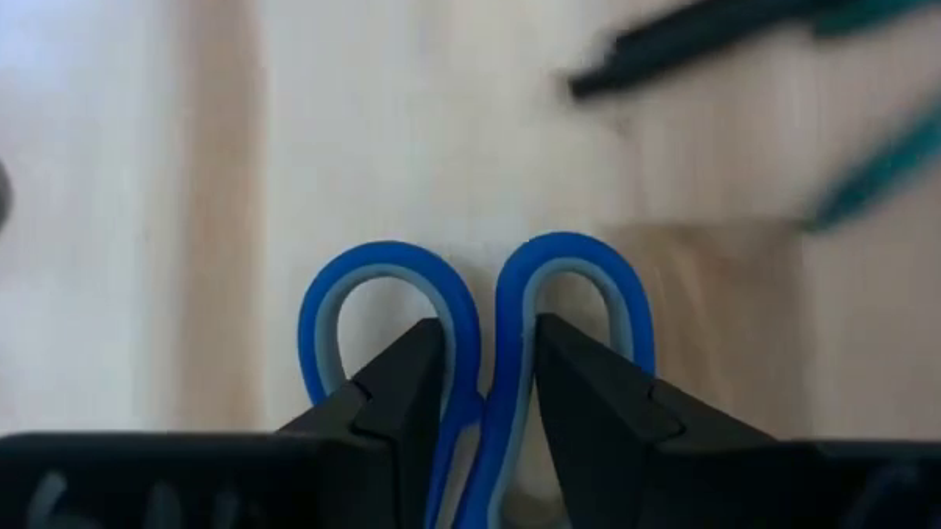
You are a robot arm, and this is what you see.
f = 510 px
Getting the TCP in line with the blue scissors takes 1.3 cm right and 2.0 cm up.
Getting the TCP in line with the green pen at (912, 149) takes 8.2 cm right and 4.1 cm up.
